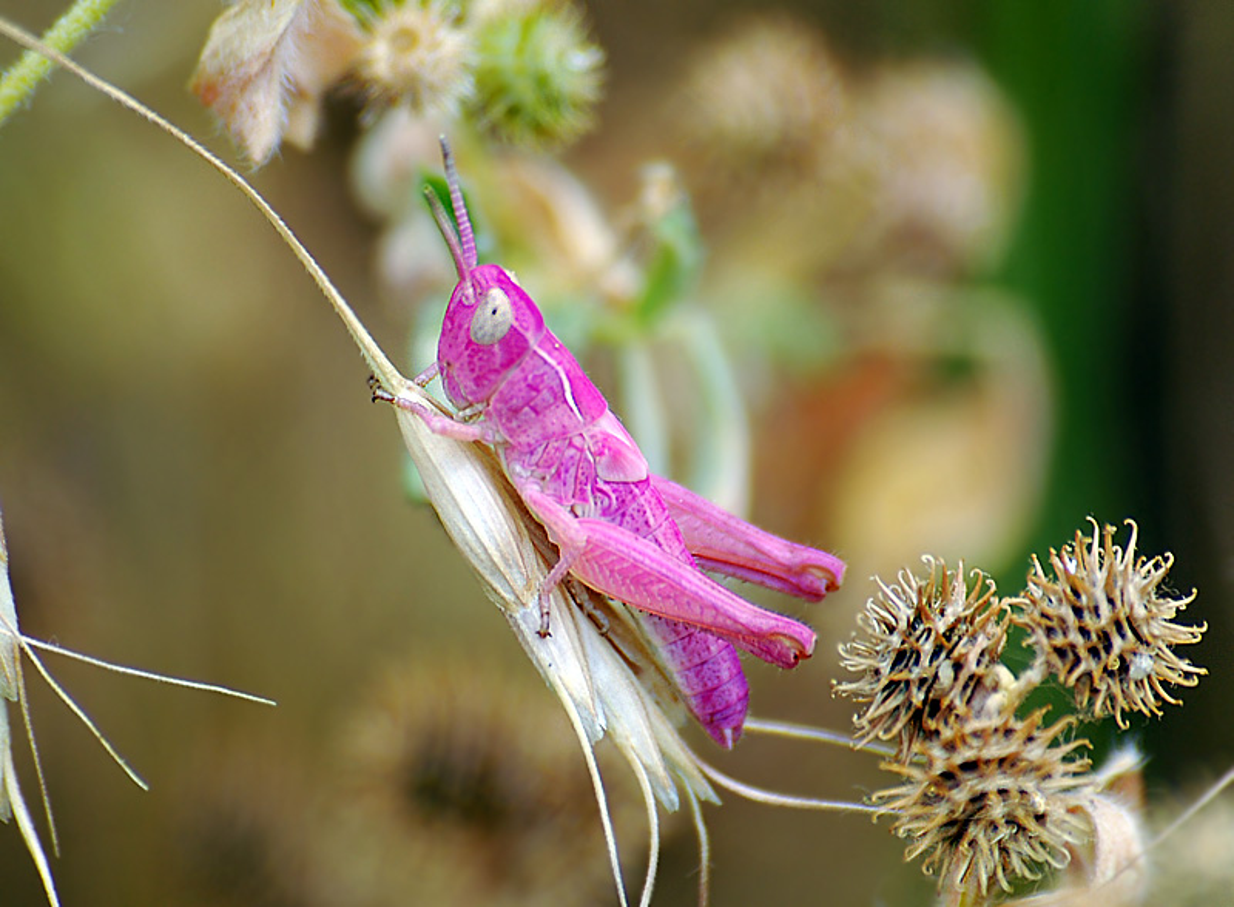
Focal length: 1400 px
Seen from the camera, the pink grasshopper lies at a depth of 1.7 inches.
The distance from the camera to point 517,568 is 1.6 inches.
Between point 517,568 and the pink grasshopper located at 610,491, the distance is 0.2 inches.
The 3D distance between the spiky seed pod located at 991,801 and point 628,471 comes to 0.6 inches.
